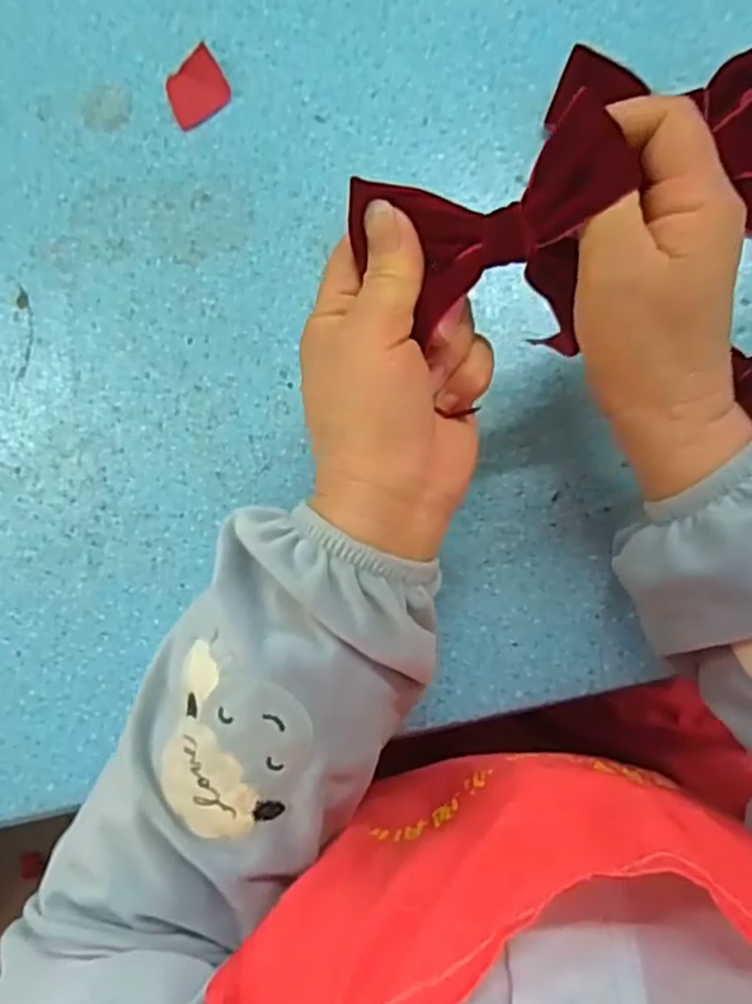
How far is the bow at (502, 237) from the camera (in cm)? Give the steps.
Edge pixels: (360, 275), (600, 98)
Real size ≈ 10.7 cm
Apparent size = √((600 - 360)² + (275 - 98)²) = 298 px
Focal length ≈ 750 px
Depth = focal length × real size / apparent size = 750 × 10.7 / 298 = 26.9 cm
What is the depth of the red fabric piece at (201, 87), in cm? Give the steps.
Edge pixels: (183, 61), (217, 113)
Real size ≈ 3.5 cm
Apparent size = √((217 - 183)² + (113 - 61)²) = 62 px
Depth = focal length × real size / apparent size = 750 × 3.5 / 62 = 42.3 cm
